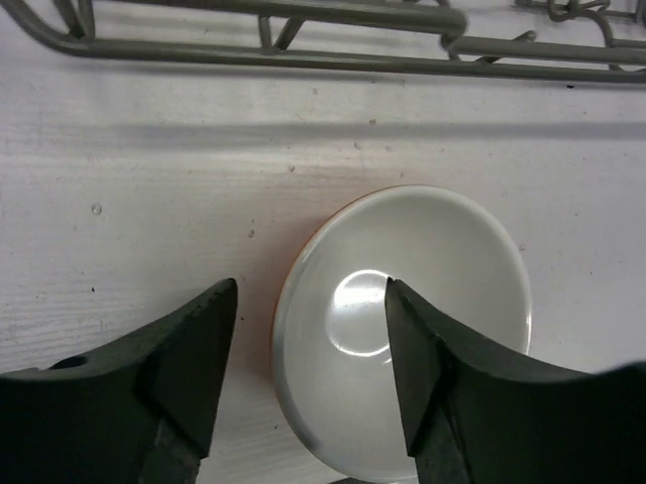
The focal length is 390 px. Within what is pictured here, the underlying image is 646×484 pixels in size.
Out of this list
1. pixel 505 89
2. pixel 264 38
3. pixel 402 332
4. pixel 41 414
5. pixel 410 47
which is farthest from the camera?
pixel 505 89

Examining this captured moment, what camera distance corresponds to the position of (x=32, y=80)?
0.152m

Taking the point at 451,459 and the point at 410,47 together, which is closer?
the point at 451,459

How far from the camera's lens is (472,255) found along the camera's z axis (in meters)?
0.178

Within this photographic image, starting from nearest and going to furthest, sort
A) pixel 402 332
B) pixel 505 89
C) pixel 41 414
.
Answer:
pixel 41 414 < pixel 402 332 < pixel 505 89

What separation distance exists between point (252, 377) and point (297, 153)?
0.356 feet

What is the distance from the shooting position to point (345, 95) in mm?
196

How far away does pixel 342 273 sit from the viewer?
0.651 feet

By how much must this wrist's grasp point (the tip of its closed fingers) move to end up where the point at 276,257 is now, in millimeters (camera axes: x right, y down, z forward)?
(-17, -19, 39)

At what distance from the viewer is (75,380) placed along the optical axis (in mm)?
60

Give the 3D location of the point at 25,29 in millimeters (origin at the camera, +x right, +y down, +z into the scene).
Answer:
(-80, -57, 102)

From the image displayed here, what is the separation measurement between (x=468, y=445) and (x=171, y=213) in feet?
0.487

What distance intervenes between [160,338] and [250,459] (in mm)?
122

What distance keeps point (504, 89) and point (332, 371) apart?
0.614 ft

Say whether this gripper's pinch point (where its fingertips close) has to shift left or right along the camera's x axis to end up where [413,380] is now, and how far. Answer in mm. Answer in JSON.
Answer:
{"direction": "right", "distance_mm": 31}

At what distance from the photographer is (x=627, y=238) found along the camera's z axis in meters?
0.270

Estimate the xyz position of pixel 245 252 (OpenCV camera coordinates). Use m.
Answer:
(-0.039, 0.003, 0.182)

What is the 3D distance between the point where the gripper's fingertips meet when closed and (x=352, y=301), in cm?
5.7

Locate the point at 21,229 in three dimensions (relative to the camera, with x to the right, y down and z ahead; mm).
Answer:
(-121, -6, 153)

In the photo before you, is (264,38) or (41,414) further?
(264,38)

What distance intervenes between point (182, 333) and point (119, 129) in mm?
107

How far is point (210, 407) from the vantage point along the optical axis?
125mm

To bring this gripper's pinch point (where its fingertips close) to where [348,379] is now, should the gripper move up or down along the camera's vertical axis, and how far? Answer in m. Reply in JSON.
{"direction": "down", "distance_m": 0.043}

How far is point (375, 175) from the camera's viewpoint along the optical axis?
0.203 m

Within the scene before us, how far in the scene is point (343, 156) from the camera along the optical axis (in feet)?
0.645

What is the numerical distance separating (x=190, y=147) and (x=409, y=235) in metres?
0.106

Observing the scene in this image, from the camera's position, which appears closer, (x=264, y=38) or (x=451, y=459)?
(x=451, y=459)
